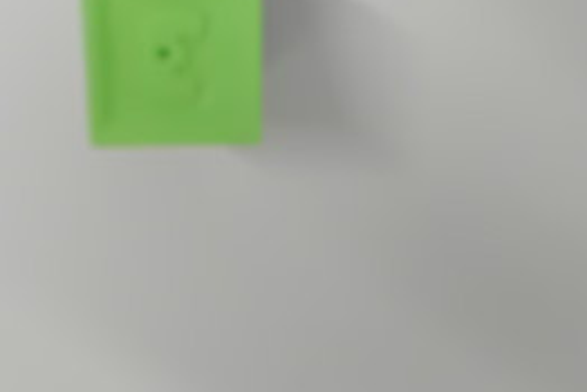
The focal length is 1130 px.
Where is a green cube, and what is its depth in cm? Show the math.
Position in the image: (171, 19)
Edge pixels: (86, 49), (261, 49)
Apparent size = 261 - 86 = 175 px
Real size ≈ 5.4 cm
Depth = focal length · real size / apparent size = 1130 · 5.4 / 175 = 34.9 cm
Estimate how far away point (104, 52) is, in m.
0.346
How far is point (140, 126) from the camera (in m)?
0.353
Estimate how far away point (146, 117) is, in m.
0.352
